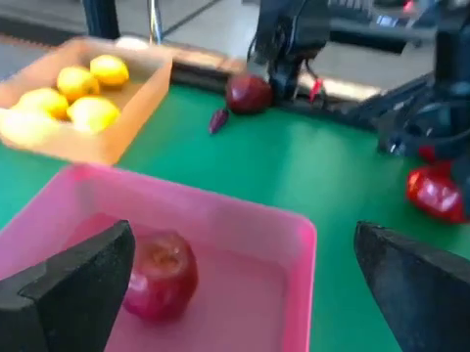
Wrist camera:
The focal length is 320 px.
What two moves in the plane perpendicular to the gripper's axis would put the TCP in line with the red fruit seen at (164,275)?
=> left 2.0 inches; down 3.6 inches
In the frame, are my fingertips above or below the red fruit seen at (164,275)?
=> above
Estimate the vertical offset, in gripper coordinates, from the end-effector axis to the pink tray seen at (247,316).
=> down 6.3 inches
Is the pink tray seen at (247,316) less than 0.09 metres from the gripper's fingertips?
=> no
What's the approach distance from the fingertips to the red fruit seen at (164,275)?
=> about 3.9 inches
